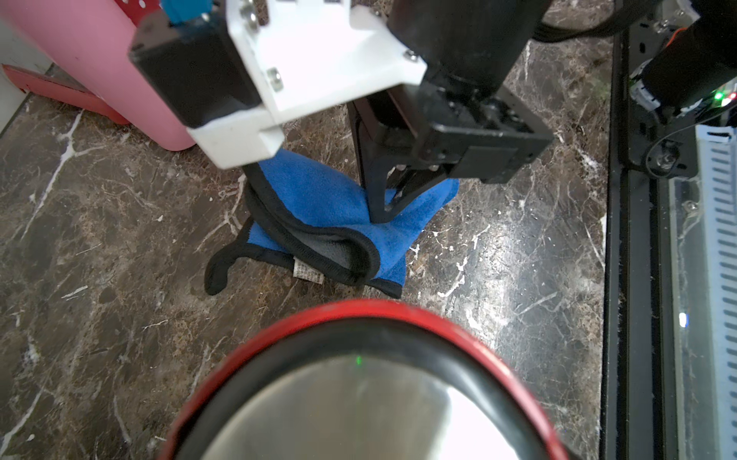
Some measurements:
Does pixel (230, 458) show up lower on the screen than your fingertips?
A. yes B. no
A
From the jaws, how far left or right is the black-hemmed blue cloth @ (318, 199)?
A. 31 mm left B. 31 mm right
A
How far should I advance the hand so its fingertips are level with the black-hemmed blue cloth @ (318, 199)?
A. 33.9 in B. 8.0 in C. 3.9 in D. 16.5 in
C
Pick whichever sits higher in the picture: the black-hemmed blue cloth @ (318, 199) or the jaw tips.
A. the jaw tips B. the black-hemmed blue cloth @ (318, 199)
B
